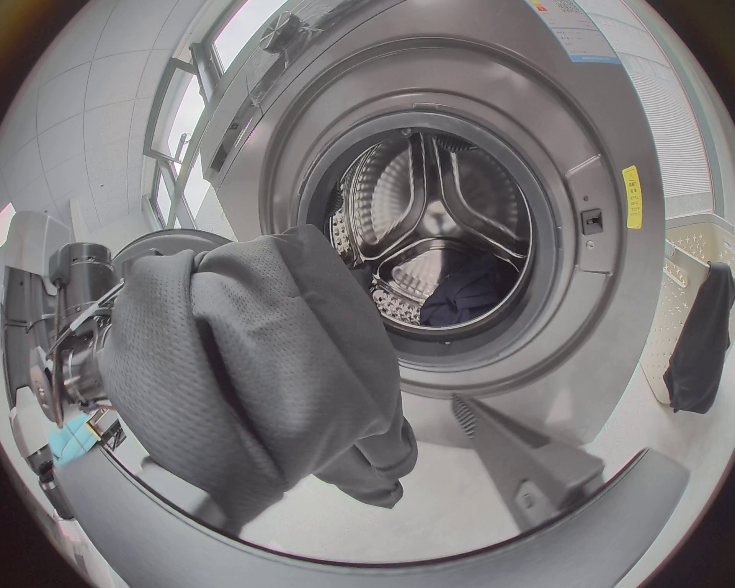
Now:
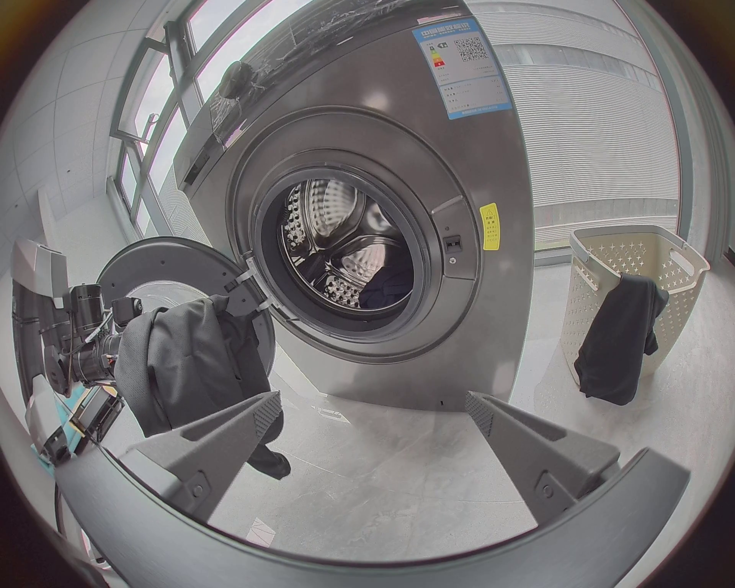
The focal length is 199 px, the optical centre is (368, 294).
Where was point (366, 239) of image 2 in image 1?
[424, 244]
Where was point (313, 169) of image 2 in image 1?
[393, 115]
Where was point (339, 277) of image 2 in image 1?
[389, 291]
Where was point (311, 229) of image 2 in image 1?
[356, 235]
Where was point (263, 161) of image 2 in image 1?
[315, 120]
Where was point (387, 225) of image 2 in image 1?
[452, 226]
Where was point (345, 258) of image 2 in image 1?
[395, 270]
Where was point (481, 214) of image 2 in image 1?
[624, 179]
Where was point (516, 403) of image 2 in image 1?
[602, 433]
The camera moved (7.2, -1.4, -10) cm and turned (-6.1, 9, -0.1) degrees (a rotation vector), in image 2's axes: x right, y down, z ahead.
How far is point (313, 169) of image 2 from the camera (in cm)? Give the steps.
Match in image 1: (393, 115)
Lens distortion: too large to triangulate
Estimated depth ≈ 22.4 cm
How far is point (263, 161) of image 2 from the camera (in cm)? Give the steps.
Match in image 1: (315, 120)
Lens distortion: too large to triangulate
Estimated depth ≈ 24.2 cm
